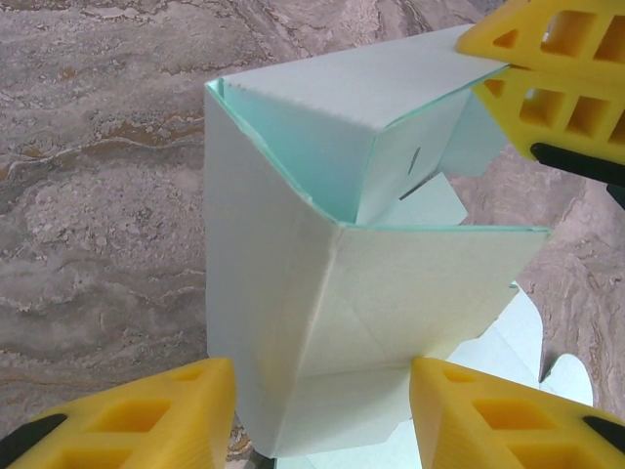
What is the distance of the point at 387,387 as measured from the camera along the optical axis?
0.10 m

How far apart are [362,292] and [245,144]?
3.3 centimetres

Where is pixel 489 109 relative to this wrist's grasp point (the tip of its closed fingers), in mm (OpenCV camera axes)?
(52, -74, 25)

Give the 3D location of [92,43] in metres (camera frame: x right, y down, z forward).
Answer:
(-0.114, -0.097, 0.192)

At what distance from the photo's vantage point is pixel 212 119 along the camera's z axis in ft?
0.24

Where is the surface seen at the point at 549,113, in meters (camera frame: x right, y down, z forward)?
(0.068, -0.036, 0.112)

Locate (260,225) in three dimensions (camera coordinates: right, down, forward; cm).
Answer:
(-1.1, -0.2, 7.1)

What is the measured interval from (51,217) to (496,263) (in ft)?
0.51

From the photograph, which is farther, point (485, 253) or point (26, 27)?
point (26, 27)

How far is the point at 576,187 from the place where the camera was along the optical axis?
38.9 centimetres

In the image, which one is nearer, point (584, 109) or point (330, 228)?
point (330, 228)

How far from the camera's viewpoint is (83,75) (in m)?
0.18

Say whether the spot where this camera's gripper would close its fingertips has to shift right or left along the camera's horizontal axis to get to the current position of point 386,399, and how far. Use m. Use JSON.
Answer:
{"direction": "right", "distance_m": 0.017}

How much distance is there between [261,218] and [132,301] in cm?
10.2

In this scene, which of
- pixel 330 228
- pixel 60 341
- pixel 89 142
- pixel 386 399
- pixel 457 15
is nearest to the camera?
pixel 330 228

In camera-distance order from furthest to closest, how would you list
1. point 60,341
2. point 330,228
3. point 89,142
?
1. point 89,142
2. point 60,341
3. point 330,228

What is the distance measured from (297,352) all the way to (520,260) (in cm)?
4.7

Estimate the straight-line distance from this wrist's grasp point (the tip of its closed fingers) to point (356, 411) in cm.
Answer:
2.0

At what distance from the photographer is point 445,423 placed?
0.07 m

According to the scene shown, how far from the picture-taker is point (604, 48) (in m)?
0.10

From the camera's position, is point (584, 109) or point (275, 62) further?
point (275, 62)

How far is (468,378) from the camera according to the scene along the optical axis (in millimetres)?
77

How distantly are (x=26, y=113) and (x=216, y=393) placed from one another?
0.16 metres

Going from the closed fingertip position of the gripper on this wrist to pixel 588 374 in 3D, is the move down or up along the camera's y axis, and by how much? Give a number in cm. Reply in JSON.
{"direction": "down", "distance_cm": 6.0}

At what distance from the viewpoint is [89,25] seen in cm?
19.6

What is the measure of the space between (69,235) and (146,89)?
3.53 inches

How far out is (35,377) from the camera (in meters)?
0.12
